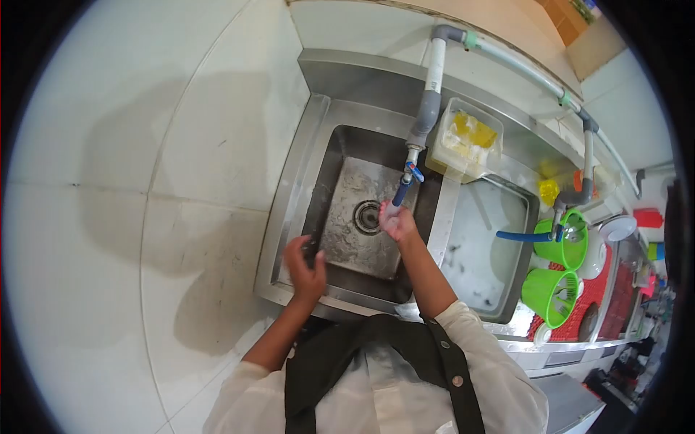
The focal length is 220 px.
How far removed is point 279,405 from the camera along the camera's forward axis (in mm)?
168

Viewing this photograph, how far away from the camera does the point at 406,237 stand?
0.496m

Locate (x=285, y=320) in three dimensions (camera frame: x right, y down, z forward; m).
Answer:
(-0.112, 0.166, 0.399)

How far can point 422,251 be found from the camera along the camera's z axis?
47.0 cm

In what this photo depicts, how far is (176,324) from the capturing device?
0.254 m

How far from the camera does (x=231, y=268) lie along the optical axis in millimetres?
409

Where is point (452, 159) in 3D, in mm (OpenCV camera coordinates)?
(231, -161, 414)

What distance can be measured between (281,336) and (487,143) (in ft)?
1.929

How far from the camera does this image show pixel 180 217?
0.773 feet

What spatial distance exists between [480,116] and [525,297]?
521mm

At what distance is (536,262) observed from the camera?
489mm

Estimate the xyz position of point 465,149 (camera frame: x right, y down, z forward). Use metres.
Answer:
(0.265, -0.185, 0.404)

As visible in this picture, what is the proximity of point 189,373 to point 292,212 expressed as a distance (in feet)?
1.444

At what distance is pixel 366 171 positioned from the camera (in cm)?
79.0

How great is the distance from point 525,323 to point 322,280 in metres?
0.674

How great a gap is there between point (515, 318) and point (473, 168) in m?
0.485

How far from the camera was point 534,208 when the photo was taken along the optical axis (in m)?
0.520

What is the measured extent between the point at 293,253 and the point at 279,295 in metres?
0.196
